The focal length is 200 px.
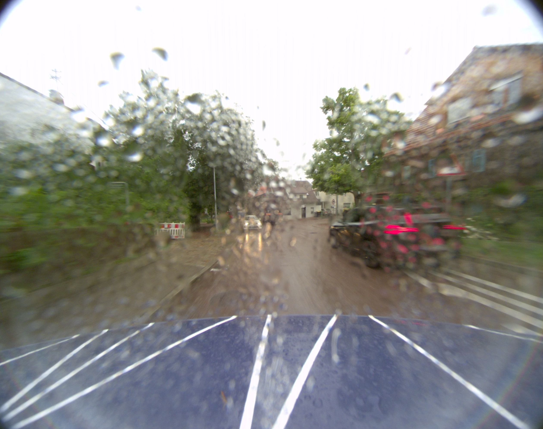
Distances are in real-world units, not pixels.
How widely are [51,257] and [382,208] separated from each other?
1869cm

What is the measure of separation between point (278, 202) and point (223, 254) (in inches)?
667

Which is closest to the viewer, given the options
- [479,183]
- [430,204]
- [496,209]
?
[496,209]

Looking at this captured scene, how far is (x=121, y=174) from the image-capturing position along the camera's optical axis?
36.3ft

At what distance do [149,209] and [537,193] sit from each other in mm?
18132

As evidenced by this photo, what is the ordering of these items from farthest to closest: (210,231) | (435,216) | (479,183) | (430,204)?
(210,231), (430,204), (479,183), (435,216)

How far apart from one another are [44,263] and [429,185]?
1687cm

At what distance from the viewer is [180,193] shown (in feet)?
44.1

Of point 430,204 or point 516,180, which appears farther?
point 430,204

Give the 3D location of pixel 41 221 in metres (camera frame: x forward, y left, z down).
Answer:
(3.45, 4.06, 0.13)

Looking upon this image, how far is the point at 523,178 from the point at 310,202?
27.4 metres

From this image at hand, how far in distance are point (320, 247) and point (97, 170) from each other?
15580 millimetres

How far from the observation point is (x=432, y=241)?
364 centimetres

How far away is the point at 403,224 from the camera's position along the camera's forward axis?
4.13m

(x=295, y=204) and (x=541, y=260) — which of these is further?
(x=295, y=204)

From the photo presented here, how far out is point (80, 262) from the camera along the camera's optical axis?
152 inches

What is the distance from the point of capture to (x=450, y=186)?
1140cm

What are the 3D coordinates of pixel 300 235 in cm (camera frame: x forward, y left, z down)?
(1424, -206, 149)

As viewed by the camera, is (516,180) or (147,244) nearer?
(147,244)

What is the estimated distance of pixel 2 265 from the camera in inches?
107

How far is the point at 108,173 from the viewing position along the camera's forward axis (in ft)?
41.7

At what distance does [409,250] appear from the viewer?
377cm

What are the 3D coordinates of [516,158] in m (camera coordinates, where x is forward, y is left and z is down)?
(8.79, -10.85, -2.48)
